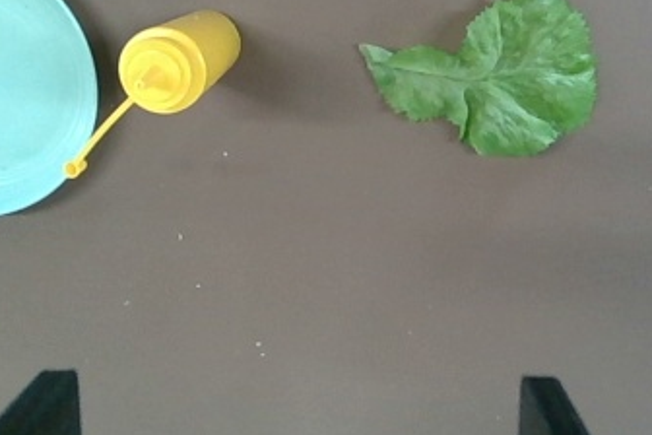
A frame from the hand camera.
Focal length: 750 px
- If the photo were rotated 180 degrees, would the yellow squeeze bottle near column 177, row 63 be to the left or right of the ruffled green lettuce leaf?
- right
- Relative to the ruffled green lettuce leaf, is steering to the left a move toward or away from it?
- away from
